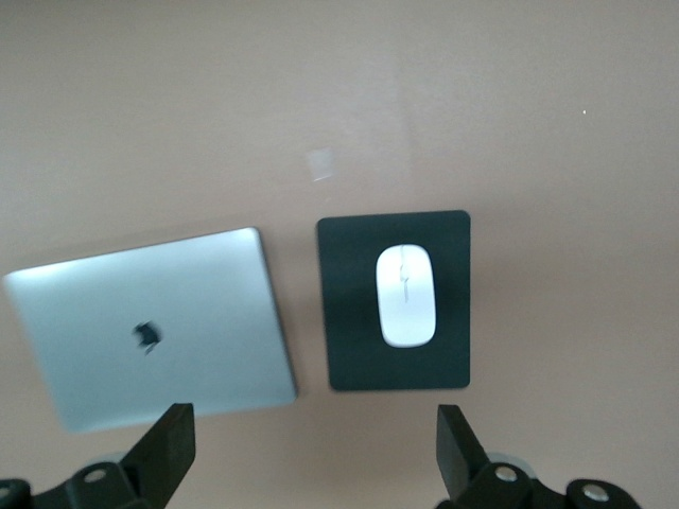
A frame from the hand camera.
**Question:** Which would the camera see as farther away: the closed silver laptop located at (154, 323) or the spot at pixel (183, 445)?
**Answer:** Between the closed silver laptop located at (154, 323) and the spot at pixel (183, 445), the one lying at greater depth is the closed silver laptop located at (154, 323).

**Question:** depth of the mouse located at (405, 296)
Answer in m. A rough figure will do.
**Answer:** Looking through the camera, the mouse located at (405, 296) is about 0.45 m away.

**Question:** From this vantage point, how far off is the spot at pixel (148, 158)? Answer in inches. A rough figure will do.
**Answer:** Along the camera's viewing axis, the spot at pixel (148, 158) is 17 in out.

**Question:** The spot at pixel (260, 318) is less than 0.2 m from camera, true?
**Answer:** Nope.

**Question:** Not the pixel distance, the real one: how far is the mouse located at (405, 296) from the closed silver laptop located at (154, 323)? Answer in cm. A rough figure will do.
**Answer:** The closed silver laptop located at (154, 323) lies at a distance from the mouse located at (405, 296) of about 29 cm.

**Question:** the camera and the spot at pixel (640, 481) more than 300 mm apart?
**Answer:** Yep.

